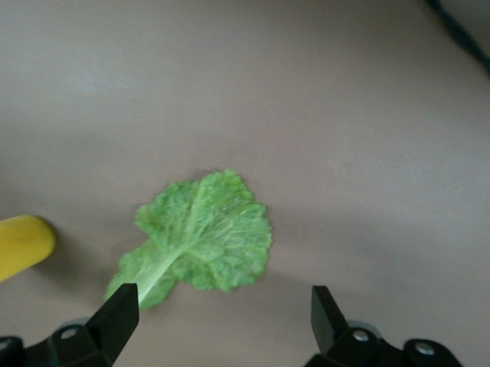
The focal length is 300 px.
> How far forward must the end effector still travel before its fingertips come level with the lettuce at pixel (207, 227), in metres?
Around 0.109 m forward.
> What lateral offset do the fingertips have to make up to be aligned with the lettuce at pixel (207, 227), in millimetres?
It's 25 mm left.
